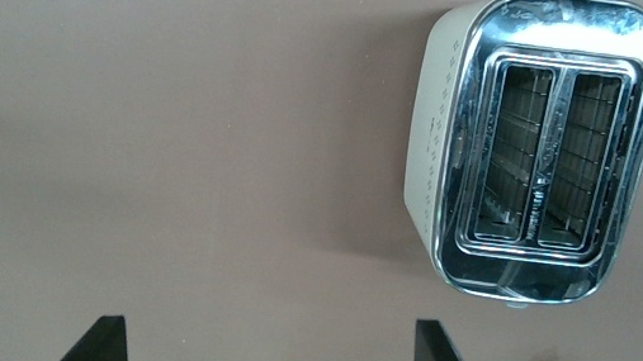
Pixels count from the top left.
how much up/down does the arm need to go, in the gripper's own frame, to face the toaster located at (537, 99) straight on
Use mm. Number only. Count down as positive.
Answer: -75
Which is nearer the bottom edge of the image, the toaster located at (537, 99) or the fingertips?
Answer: The fingertips.
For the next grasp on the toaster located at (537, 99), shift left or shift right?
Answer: right
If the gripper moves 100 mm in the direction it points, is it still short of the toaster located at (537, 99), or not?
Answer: Yes.
